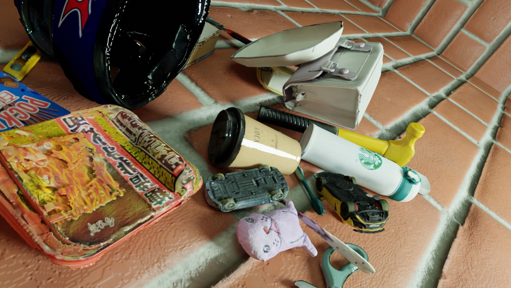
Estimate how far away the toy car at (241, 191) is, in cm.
51.0
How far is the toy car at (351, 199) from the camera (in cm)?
57.3
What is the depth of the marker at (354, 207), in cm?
61.6
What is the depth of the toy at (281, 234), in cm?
46.6
